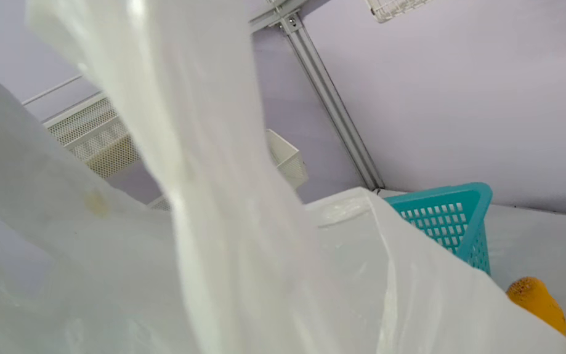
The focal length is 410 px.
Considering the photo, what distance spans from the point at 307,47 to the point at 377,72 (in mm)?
192

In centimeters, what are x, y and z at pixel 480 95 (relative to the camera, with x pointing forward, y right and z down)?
(51.3, 26.3, -10.4)

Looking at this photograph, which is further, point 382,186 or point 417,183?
point 382,186

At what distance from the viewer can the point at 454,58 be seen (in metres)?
0.521

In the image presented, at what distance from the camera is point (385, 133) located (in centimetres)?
77.8

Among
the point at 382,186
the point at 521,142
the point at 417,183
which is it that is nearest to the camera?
the point at 521,142

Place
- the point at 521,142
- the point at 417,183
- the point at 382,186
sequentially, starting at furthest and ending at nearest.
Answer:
1. the point at 382,186
2. the point at 417,183
3. the point at 521,142

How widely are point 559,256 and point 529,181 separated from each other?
0.133 meters

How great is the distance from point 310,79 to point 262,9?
0.148 m

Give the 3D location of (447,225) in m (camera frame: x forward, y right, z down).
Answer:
(0.481, 0.203, 0.056)

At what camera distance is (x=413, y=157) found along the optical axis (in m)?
0.734

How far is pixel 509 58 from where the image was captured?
1.454ft

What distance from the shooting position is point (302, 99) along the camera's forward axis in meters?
0.860

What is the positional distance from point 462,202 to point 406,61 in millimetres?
252

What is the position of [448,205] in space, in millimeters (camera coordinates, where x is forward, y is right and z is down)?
(470, 200, 33)

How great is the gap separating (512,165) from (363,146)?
0.388 m

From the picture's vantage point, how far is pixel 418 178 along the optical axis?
75.7 centimetres

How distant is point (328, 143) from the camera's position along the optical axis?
885mm

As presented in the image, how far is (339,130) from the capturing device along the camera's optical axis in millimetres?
880

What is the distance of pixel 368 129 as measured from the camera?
829 mm

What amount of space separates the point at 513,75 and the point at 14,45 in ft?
2.271

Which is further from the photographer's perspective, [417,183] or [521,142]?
[417,183]
